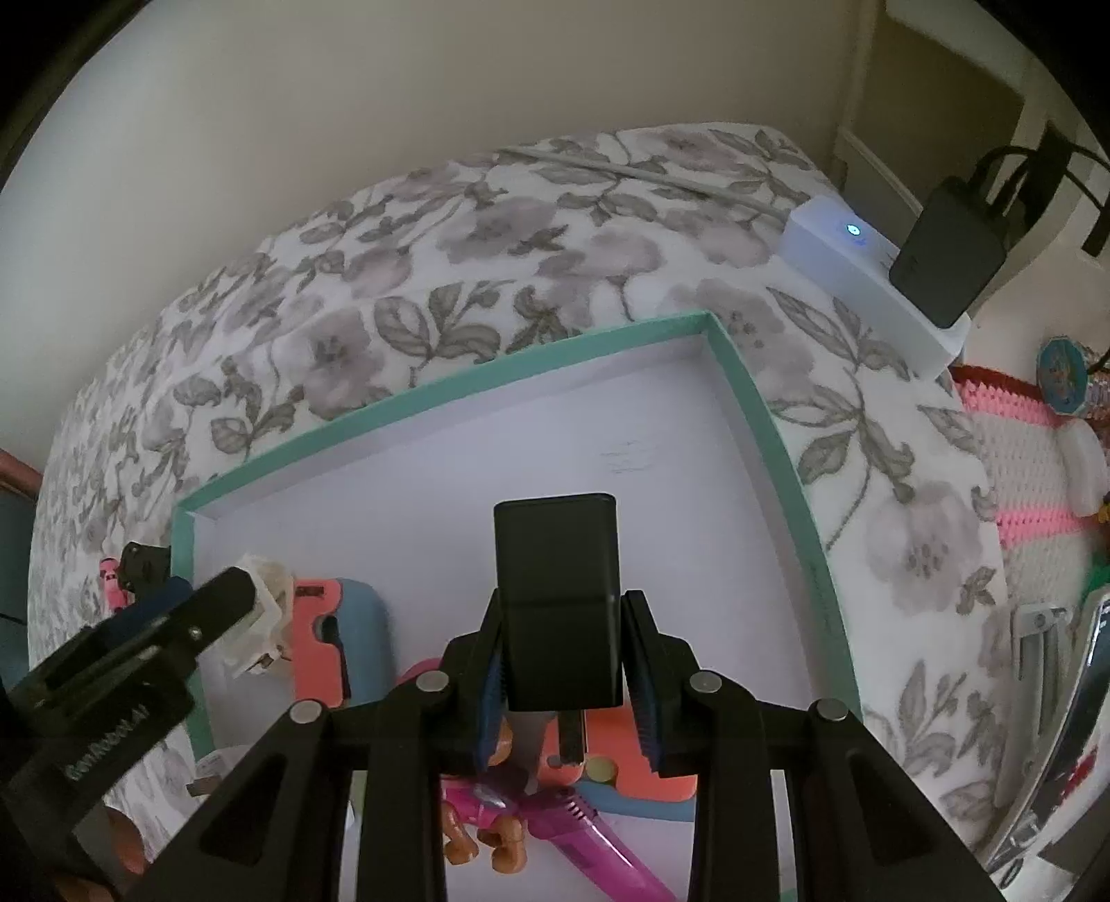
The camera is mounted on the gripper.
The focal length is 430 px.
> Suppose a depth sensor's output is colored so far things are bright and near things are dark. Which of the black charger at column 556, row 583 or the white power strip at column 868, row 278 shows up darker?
the black charger
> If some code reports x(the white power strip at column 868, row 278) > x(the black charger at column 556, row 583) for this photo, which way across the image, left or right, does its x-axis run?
right
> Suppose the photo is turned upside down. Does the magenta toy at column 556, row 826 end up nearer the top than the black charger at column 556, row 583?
yes
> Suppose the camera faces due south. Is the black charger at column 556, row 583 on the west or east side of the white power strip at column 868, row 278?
east
